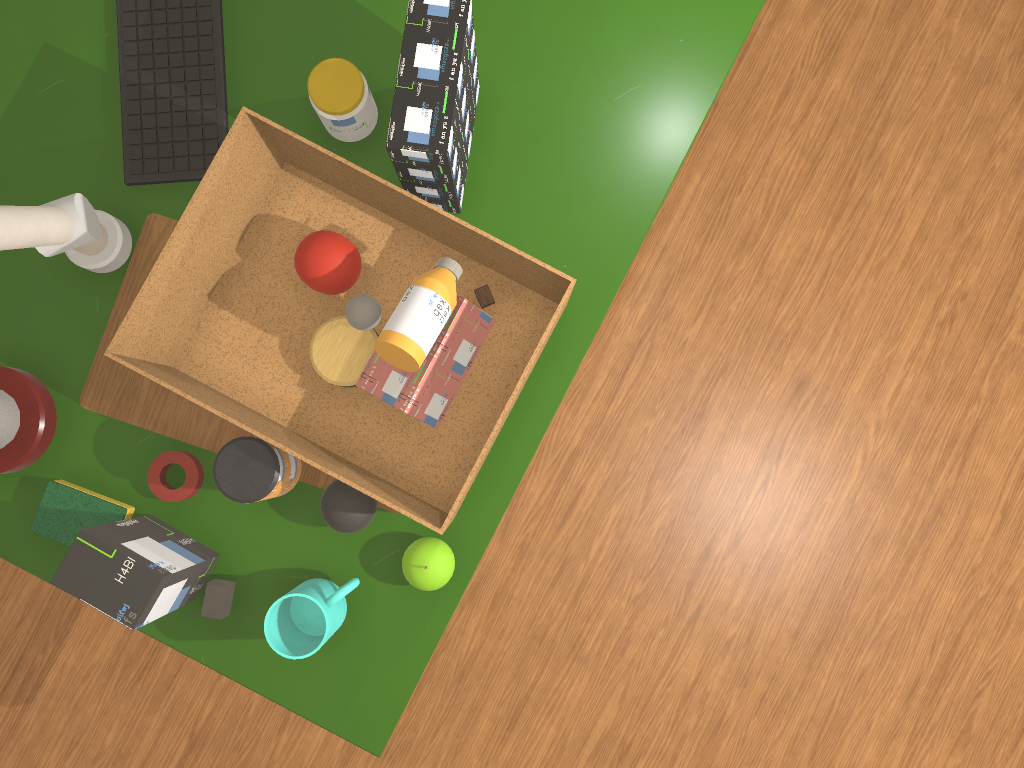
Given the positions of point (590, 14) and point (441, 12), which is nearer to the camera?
point (441, 12)

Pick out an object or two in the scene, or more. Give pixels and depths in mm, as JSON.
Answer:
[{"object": "box", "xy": [135, 569], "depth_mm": 892}, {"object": "mug", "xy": [305, 619], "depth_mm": 1056}]

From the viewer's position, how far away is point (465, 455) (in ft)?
3.504

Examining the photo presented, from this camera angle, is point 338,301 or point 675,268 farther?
point 675,268

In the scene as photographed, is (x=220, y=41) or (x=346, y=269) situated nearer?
(x=346, y=269)

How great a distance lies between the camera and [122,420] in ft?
3.523

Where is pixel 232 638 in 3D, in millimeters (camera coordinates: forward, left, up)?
(1058, 340, -309)

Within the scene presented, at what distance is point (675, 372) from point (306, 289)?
2.901 ft

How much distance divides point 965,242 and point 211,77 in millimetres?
1458

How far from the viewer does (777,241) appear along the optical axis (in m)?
1.758

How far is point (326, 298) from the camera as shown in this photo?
1081 mm

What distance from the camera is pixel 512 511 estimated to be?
5.651ft

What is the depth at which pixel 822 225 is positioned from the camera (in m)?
1.760

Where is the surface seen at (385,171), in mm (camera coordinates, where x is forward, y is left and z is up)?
(1096, 159, 267)

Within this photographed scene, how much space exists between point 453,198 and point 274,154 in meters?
0.227

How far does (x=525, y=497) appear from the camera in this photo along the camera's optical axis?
172.4 cm

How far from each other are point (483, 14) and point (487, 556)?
3.324 ft

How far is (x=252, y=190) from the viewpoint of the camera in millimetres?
1042
